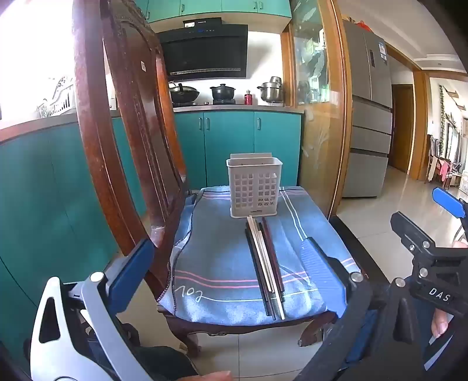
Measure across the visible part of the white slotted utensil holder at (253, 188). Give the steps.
Real span ≈ 13.5 cm
Opposite edges: (229, 186), (279, 185)
Span in pixels = sqrt((279 - 229)^2 + (186 - 185)^2) = 50 px
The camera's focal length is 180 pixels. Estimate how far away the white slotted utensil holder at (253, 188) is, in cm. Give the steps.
Depth = focal length * real span / span in pixels = 180 * 13.5 / 50 = 48.6 cm
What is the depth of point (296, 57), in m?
1.339
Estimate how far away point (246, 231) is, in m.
0.435
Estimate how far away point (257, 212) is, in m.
0.497
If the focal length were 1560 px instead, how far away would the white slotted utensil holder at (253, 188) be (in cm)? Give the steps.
Depth = focal length * real span / span in pixels = 1560 * 13.5 / 50 = 421.2 cm
